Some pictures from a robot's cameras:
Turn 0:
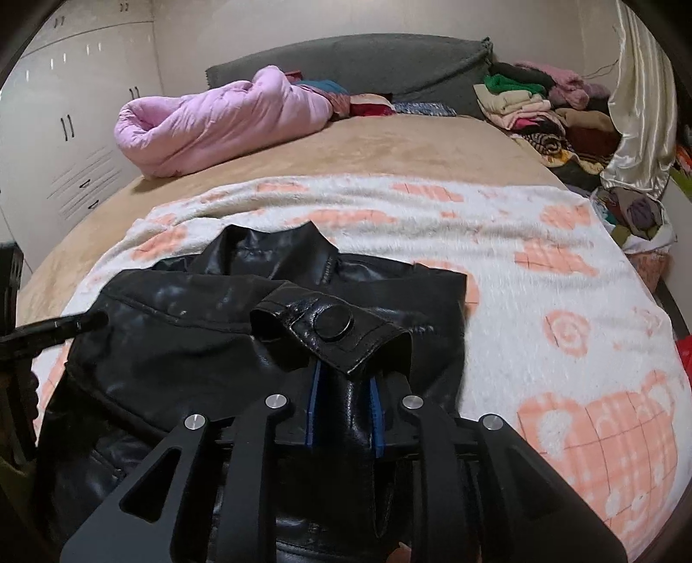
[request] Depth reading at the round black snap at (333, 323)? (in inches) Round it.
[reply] Roughly 4 inches.
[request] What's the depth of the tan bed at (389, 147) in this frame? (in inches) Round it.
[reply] Roughly 29 inches.
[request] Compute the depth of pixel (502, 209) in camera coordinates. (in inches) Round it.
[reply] Roughly 15 inches.
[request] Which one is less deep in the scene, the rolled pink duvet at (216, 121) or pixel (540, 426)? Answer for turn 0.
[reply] Pixel (540, 426).
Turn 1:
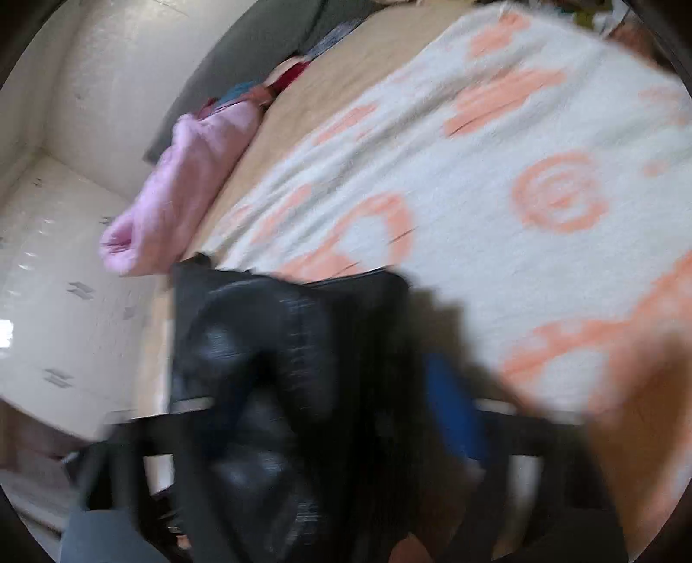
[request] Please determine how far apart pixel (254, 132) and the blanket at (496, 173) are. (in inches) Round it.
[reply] Roughly 43 inches.
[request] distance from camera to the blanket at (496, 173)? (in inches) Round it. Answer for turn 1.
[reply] Roughly 6 inches.
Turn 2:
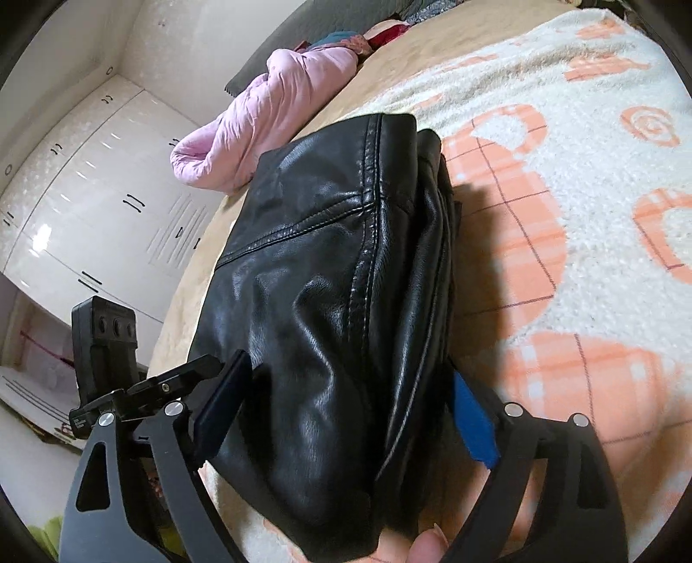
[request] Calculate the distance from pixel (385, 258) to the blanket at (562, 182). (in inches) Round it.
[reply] Roughly 6 inches.
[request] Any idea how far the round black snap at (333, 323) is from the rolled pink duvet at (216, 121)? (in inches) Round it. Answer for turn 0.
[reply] Roughly 37 inches.
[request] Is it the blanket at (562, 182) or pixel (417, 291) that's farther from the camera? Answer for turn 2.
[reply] The blanket at (562, 182).
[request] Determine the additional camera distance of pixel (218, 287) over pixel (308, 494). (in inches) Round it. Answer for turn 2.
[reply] Roughly 4 inches.
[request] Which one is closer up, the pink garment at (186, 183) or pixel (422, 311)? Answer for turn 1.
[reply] Pixel (422, 311).
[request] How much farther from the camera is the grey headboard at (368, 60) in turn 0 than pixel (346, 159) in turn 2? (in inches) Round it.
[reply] 46 inches.
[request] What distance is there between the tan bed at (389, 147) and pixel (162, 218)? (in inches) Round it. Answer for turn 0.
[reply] Roughly 26 inches.
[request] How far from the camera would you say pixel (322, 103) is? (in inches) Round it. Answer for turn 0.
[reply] Roughly 40 inches.
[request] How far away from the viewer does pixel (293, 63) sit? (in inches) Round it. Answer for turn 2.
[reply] Roughly 29 inches.
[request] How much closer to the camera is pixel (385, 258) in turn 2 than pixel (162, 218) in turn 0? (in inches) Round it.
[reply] 15 inches.
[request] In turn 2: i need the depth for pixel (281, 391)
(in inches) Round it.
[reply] Roughly 4 inches.
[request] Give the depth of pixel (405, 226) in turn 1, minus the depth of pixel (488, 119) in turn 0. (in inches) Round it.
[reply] -42 inches.
